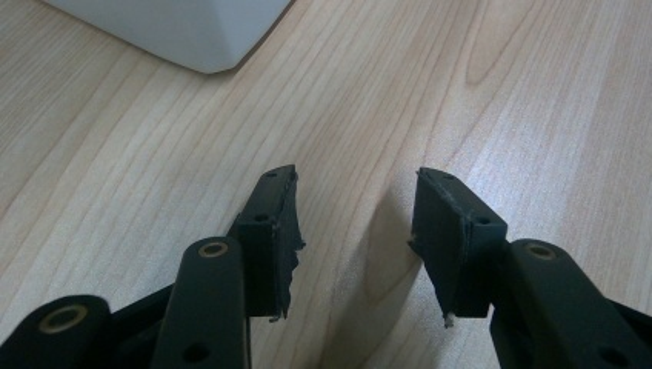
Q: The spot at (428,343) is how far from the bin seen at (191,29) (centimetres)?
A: 11.8 centimetres
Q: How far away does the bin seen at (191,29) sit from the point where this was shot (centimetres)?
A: 10.0 centimetres
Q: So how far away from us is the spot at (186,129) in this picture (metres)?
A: 0.119 metres
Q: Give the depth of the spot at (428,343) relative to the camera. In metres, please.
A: 0.099 metres
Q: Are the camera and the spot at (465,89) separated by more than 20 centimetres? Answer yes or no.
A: no
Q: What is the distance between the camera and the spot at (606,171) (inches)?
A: 4.7 inches
